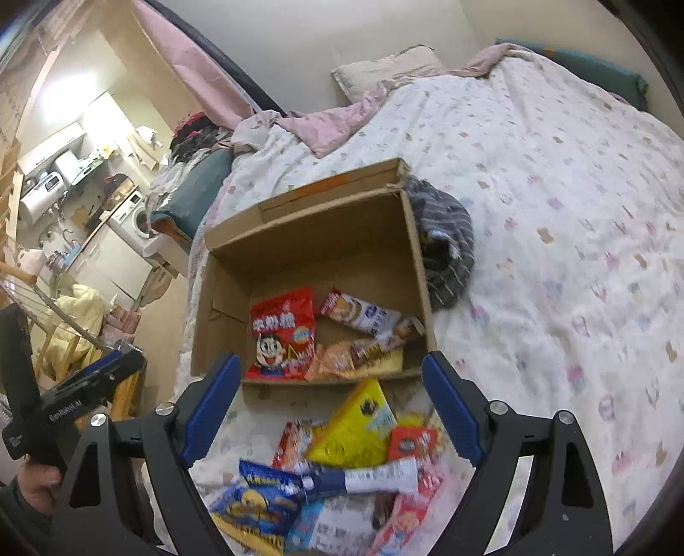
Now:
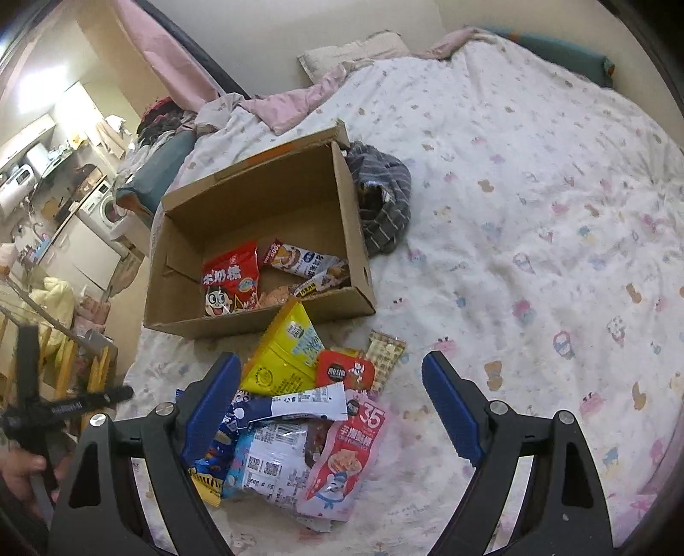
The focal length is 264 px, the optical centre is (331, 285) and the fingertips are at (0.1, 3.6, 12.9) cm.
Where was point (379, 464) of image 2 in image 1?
[434, 520]
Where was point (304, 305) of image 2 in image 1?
[378, 381]
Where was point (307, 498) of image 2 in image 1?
[370, 554]
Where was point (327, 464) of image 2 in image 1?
[392, 526]
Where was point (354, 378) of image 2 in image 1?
[422, 448]
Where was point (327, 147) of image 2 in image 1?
[396, 197]
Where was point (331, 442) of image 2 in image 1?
[397, 508]
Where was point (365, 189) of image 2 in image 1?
[429, 239]
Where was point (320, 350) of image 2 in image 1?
[393, 426]
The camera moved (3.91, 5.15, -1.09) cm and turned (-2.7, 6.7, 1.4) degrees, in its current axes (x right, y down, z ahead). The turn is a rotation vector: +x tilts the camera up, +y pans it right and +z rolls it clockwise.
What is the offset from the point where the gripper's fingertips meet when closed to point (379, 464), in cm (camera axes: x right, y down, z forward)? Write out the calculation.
Match in image 1: (434, 520)
Lens distortion: too large to triangulate
Depth ≈ 18.4 cm
Right of the camera ≈ 4.1 cm
Down from the camera ≈ 15.3 cm
Offset = (right, down, depth) - fingertips = (4.1, 15.3, 18.4) - (0.1, 3.6, 12.9) = (4.0, 11.7, 5.5) cm
Between the fingers? no
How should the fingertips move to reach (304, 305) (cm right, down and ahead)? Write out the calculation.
Match in image 1: (378, 381)
Lens distortion: too large to triangulate
Depth ≈ 22.5 cm
Right of the camera = (x - centre x) * depth / focal length = (304 - 331) * 22.5 / 264 = -2.3 cm
Down from the camera = (y - centre y) * depth / focal length = (305 - 285) * 22.5 / 264 = 1.7 cm
Offset = (right, down, depth) - fingertips = (-2.3, 1.7, 22.5) - (0.1, 3.6, 12.9) = (-2.4, -1.9, 9.6) cm
Between the fingers? no
